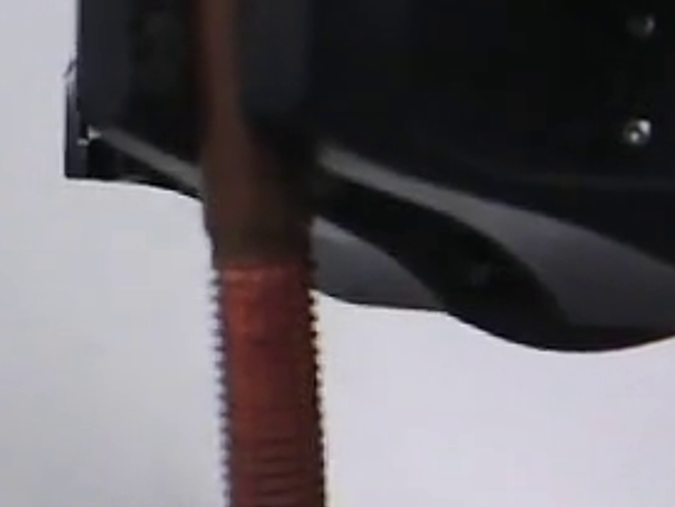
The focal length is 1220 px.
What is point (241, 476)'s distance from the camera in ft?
0.34

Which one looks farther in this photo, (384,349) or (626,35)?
(384,349)

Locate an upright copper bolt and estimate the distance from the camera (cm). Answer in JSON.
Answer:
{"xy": [265, 396], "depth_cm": 10.2}

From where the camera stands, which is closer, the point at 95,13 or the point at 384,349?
the point at 95,13

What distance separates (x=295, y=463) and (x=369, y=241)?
4.7cm

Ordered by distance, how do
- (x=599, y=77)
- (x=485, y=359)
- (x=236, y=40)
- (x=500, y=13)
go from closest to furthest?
(x=236, y=40) < (x=500, y=13) < (x=599, y=77) < (x=485, y=359)

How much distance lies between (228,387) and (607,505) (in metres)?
0.76

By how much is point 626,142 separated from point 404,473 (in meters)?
0.74

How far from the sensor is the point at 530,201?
120 millimetres

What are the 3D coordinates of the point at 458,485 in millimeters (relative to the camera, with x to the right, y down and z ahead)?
(83, 161, 855)

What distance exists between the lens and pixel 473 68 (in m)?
0.12

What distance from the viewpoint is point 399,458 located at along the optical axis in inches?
34.16

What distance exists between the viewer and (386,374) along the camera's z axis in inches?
33.70

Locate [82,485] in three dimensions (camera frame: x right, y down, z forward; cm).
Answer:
(-20.4, 18.7, 96.1)

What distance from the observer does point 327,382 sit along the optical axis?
2.868ft

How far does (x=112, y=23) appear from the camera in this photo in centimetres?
10.2

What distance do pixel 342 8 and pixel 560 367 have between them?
73.3cm

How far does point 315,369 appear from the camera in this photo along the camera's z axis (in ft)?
0.34
